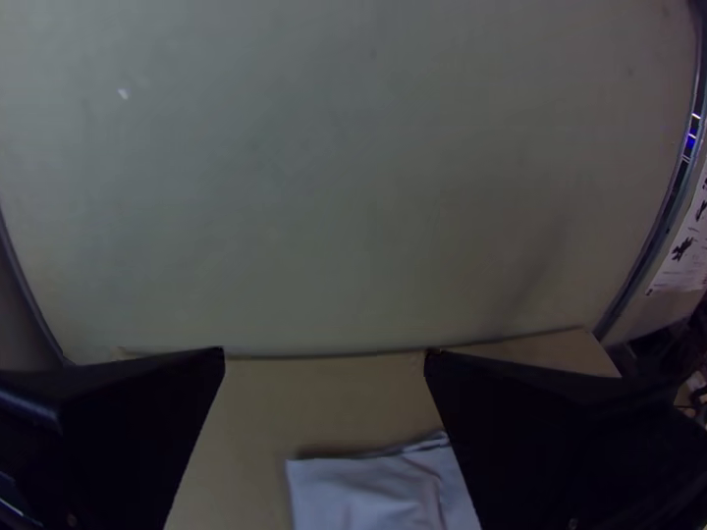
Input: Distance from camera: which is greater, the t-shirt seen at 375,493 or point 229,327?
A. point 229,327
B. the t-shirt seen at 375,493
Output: A.
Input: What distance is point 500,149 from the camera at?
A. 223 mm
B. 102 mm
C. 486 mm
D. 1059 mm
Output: C.
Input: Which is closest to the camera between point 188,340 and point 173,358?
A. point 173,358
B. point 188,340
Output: A.
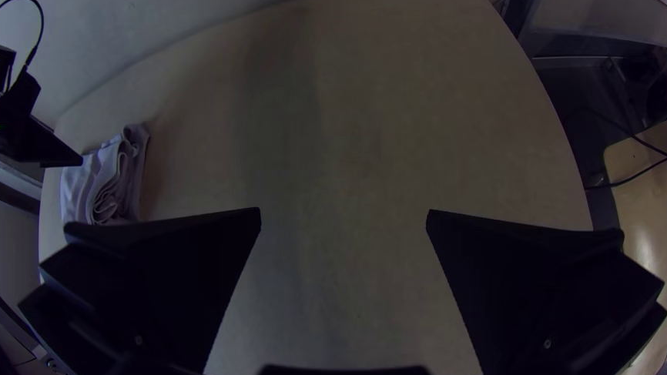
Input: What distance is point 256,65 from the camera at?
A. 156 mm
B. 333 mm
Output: B.
